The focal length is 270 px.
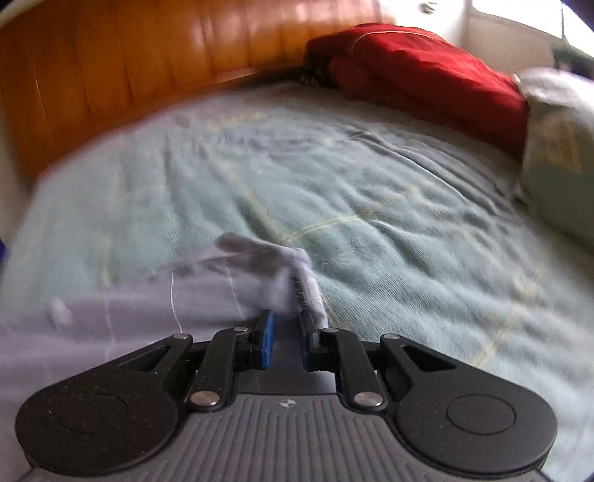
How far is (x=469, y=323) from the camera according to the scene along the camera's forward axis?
15.2 centimetres

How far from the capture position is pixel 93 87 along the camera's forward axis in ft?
1.622

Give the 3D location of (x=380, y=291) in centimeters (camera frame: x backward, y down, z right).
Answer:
(-17.8, 2.5, 6.2)

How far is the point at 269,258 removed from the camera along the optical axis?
0.158 m

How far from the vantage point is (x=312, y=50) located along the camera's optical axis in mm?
646

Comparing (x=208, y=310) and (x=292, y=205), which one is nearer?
(x=208, y=310)

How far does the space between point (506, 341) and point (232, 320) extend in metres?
0.179

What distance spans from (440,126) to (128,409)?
56.6 centimetres

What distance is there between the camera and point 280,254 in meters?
0.159

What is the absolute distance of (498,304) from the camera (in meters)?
0.158

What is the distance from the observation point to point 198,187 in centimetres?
29.1

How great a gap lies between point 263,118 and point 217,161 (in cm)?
21.6

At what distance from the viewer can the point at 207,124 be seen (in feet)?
1.616

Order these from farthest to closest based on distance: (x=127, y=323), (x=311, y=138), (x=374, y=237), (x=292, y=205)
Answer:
(x=311, y=138)
(x=292, y=205)
(x=374, y=237)
(x=127, y=323)

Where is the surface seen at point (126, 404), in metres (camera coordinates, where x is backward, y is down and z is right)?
(-0.047, 0.033, -0.036)

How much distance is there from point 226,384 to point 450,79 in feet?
1.908

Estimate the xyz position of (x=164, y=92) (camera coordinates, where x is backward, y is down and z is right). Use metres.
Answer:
(-0.624, -0.456, -0.346)

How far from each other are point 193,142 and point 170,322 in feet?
1.211

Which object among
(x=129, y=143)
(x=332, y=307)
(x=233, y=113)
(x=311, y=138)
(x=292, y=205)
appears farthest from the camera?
(x=233, y=113)

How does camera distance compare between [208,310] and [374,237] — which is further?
[374,237]

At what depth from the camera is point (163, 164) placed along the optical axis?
359 mm

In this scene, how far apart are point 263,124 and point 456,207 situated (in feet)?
1.162

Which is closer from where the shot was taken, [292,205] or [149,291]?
[149,291]
